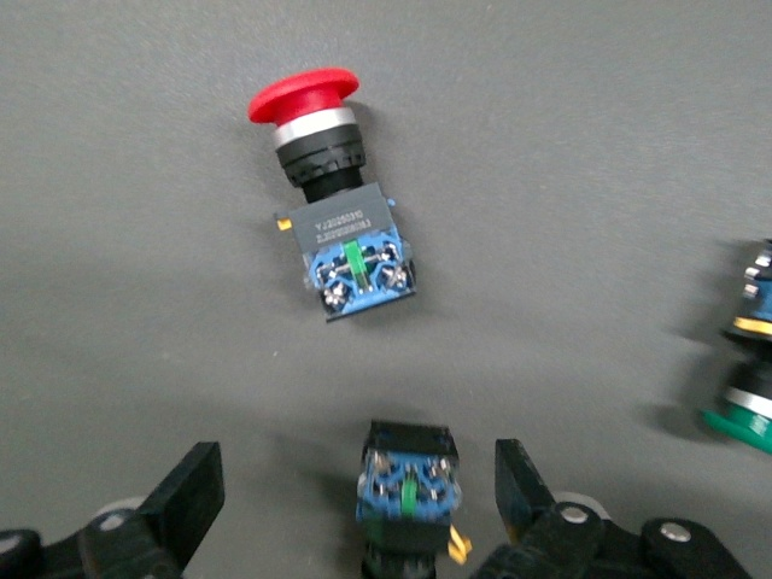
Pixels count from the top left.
Left or right: where is the switch seen at (409,489) relative to the jaws? Reply in plain English.
=> Hmm, right.
